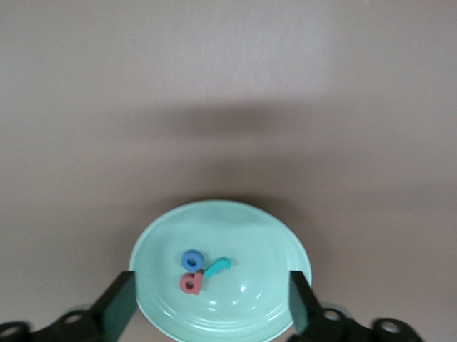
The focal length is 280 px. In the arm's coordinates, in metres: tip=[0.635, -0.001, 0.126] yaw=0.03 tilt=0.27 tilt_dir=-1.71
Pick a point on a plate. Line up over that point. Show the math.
Plate: at (240, 306)
Where the gripper would land: (226, 187)
Offset right in the picture ≈ 0.014 m
Offset up in the picture ≈ -0.152 m
Picture right, in the arm's axes = (cos(yaw), sin(yaw)) = (cos(0.03), sin(0.03)) = (1.000, 0.030)
Picture up, in the arm's axes = (-sin(yaw), cos(yaw)) = (-0.030, 1.000)
Move = offset right · picture right + offset up · picture up = 0.014 · (1.000, 0.030) + (-0.152) · (-0.030, 1.000) = (0.019, -0.152) m
Goal = tip + move = (0.635, -0.001) + (0.019, -0.152) = (0.654, -0.153) m
Length of the move = √(0.019² + (-0.152)²) = 0.153 m
Lined up to begin with (within 0.02 m)? 0.153 ≥ 0.02, so no
